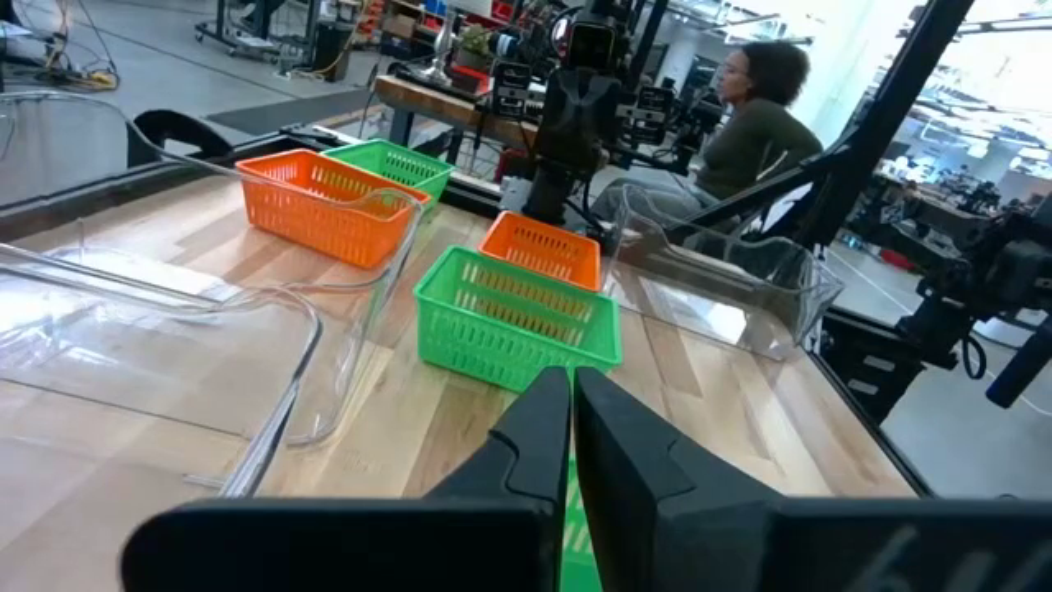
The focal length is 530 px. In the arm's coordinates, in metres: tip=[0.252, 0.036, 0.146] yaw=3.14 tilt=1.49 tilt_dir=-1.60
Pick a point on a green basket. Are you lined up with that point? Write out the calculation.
Green basket: pixel (477, 323)
Going straight down, the gripper lands: below the image
Error right in the image ≈ -0.011 m
Error up in the image ≈ 0.246 m
Image right, in the arm's axes = (cos(yaw), sin(yaw)) = (cos(3.14), sin(3.14)) = (-1.000, 0.002)
Image up, in the arm's axes = (-sin(yaw), cos(yaw)) = (-0.002, -1.000)
Move = error right × image right + error up × image up = -0.011 × (-1.000, 0.002) + 0.246 × (-0.002, -1.000) = (0.011, -0.246) m
Goal = tip + move = (0.252, 0.036) + (0.011, -0.246) = (0.263, -0.210) m
Length of the move = √(0.011² + (-0.246)²) = 0.246 m
Lined up (within 0.02 m)? 0.246 ≥ 0.02, so no
